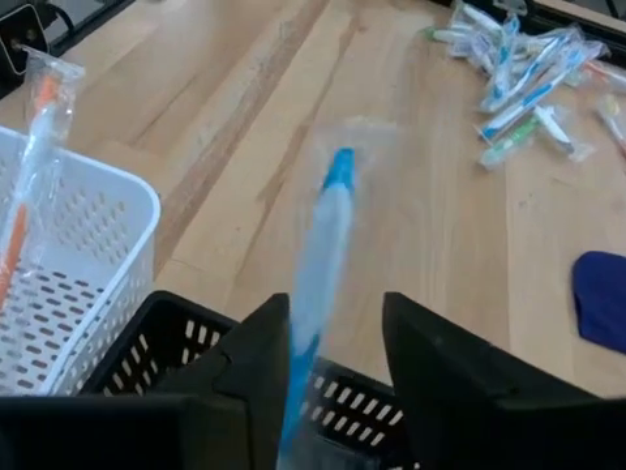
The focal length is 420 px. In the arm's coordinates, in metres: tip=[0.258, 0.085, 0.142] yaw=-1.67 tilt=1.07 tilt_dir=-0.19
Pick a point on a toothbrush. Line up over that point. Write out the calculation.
Toothbrush: pixel (38, 148)
Going straight down, the gripper lands at: (269, 448)
Error right in the image: about -0.119 m
Error up in the image: about 0.094 m
Image right, in the arm's axes = (cos(yaw), sin(yaw)) = (cos(-1.67), sin(-1.67)) = (-0.099, -0.995)
Image up, in the arm's axes = (-sin(yaw), cos(yaw)) = (0.995, -0.099)
Move = error right * image right + error up * image up = -0.119 * (-0.099, -0.995) + 0.094 * (0.995, -0.099) = (0.105, 0.109) m
Goal = tip + move = (0.258, 0.085) + (0.105, 0.109) = (0.363, 0.194) m
Length of the move = sqrt(0.105^2 + 0.109^2) = 0.151 m
Lined up before moving (within 0.02 m)? 0.151 >= 0.02, so no
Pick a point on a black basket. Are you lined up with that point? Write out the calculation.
Black basket: pixel (175, 328)
Going straight down, the gripper lands at: (269, 448)
Error right in the image: about -0.053 m
Error up in the image: about 0.042 m
Image right, in the arm's axes = (cos(yaw), sin(yaw)) = (cos(-1.67), sin(-1.67)) = (-0.099, -0.995)
Image up, in the arm's axes = (-sin(yaw), cos(yaw)) = (0.995, -0.099)
Move = error right * image right + error up * image up = -0.053 * (-0.099, -0.995) + 0.042 * (0.995, -0.099) = (0.047, 0.049) m
Goal = tip + move = (0.258, 0.085) + (0.047, 0.049) = (0.305, 0.134) m
Length of the move = sqrt(0.047^2 + 0.049^2) = 0.068 m
Lined up (within 0.02 m)? 0.068 >= 0.02, so no
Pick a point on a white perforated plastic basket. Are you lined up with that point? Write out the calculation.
White perforated plastic basket: pixel (88, 289)
Going straight down, the gripper lands at: (269, 448)
Error right in the image: about -0.112 m
Error up in the image: about 0.079 m
Image right, in the arm's axes = (cos(yaw), sin(yaw)) = (cos(-1.67), sin(-1.67)) = (-0.099, -0.995)
Image up, in the arm's axes = (-sin(yaw), cos(yaw)) = (0.995, -0.099)
Move = error right * image right + error up * image up = -0.112 * (-0.099, -0.995) + 0.079 * (0.995, -0.099) = (0.090, 0.104) m
Goal = tip + move = (0.258, 0.085) + (0.090, 0.104) = (0.348, 0.189) m
Length of the move = sqrt(0.090^2 + 0.104^2) = 0.138 m
Lined up (within 0.02 m)? 0.138 >= 0.02, so no
